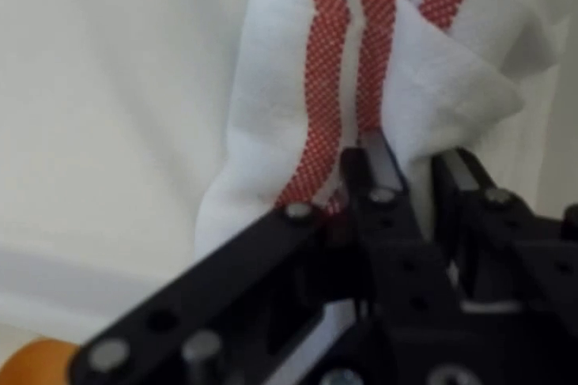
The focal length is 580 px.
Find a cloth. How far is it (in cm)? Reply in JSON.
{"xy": [271, 84], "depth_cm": 16.4}
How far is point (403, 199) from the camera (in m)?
0.128
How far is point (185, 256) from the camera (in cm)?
21.1
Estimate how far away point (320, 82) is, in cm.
15.9
